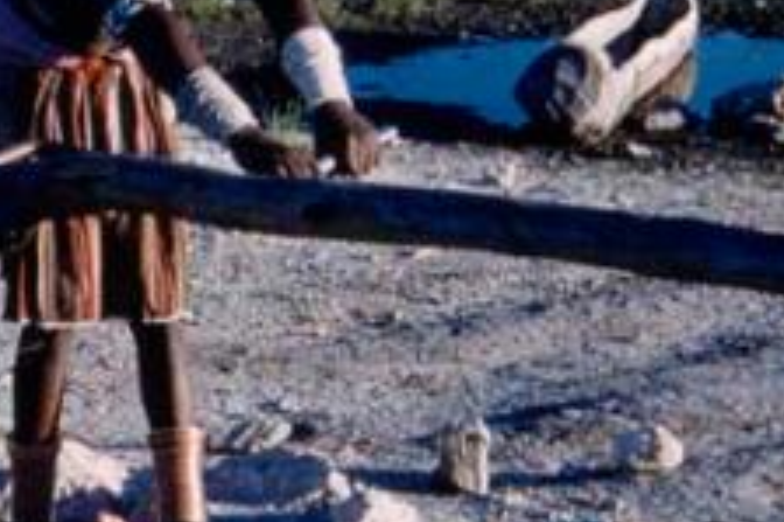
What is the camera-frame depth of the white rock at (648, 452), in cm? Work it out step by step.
Edge pixels: (618, 450), (686, 450)
Actual size across the view ≈ 12.1 cm
Size in the image = 686 - 618 = 68 px
Focal length ≈ 2660 px
Depth = focal length · actual size / size in the image = 2660 · 12.1 / 68 = 473.3 cm
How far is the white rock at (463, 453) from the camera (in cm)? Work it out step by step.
Edge pixels: (466, 419), (466, 496)
Actual size across the view ≈ 13.5 cm
Size in the image = 496 - 419 = 77 px
Depth = focal length · actual size / size in the image = 2660 · 13.5 / 77 = 466.4 cm
